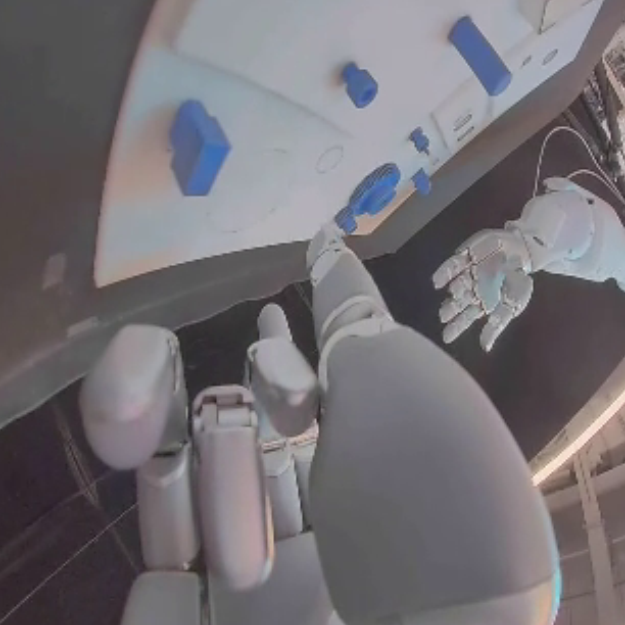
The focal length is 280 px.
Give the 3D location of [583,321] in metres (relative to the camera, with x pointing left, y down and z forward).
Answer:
(-1.210, -0.019, 0.856)

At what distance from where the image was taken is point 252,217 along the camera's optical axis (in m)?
0.197

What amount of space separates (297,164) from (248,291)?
17.2 centimetres

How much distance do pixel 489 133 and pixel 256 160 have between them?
0.392 m

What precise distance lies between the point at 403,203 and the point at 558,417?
48.49 inches

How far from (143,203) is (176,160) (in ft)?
0.110

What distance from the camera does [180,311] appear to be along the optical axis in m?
0.244

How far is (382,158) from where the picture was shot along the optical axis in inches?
9.64

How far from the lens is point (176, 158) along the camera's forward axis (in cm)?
10.0

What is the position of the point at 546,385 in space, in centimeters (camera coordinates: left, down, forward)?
(-103.0, 22.4, 91.0)

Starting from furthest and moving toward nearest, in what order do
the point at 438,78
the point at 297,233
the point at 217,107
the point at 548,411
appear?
1. the point at 548,411
2. the point at 297,233
3. the point at 438,78
4. the point at 217,107

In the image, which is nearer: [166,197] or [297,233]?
[166,197]

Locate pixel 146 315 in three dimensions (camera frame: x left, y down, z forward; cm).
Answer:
(13.7, -0.2, 20.6)

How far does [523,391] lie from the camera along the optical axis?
928 millimetres

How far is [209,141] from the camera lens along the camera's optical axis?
0.089m

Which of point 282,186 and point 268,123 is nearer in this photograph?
point 268,123

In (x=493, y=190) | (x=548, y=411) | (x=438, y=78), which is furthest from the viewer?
(x=548, y=411)

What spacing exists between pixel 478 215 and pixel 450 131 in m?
0.575

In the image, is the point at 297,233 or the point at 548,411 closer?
the point at 297,233

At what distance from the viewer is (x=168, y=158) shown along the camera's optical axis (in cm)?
10.9

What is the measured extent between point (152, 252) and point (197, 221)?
0.099 feet

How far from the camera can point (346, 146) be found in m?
0.193

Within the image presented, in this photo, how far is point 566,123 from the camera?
1.628 feet
